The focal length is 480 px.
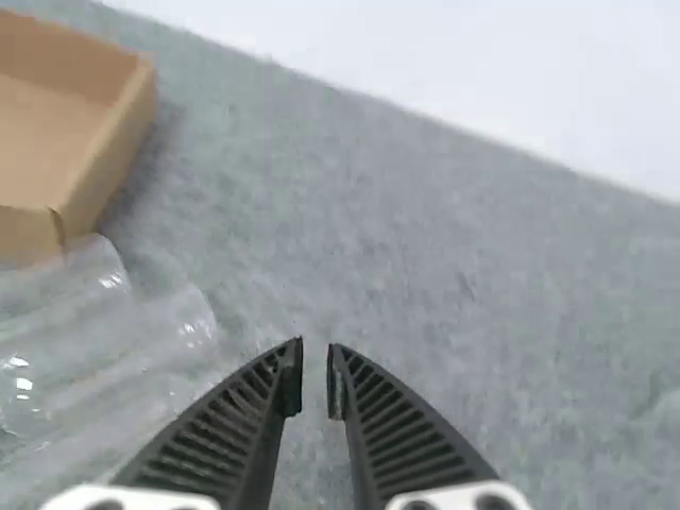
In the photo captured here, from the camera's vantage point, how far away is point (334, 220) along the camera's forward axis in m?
0.37

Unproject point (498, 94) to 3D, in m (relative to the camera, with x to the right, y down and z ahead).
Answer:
(0.153, -0.167, 0.496)

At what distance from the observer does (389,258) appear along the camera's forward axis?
14.27 inches

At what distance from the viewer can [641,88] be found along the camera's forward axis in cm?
48.3

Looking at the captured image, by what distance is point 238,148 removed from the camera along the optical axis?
38.1 centimetres

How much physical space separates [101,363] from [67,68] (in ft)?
0.72

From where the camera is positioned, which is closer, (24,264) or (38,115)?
(24,264)

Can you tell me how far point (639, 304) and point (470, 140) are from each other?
22.9cm

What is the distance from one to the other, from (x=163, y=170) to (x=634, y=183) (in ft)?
1.73

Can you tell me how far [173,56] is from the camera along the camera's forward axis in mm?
428

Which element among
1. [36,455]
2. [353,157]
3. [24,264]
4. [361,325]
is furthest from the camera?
[353,157]

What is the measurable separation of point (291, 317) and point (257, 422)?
0.20 m

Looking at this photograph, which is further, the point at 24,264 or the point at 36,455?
the point at 24,264

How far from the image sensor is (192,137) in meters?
0.37

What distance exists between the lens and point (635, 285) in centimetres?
45.5

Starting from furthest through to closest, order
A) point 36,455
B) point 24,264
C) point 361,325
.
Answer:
point 361,325, point 24,264, point 36,455

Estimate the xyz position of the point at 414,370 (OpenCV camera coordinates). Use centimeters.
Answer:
(4.1, 7.3, 30.7)

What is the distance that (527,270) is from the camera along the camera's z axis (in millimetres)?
412

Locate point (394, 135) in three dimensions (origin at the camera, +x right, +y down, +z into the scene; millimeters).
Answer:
(44, -119, 473)

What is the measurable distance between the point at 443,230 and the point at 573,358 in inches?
5.54

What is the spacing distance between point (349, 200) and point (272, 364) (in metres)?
0.28

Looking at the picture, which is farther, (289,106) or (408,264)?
(289,106)

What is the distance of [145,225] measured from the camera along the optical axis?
304 millimetres
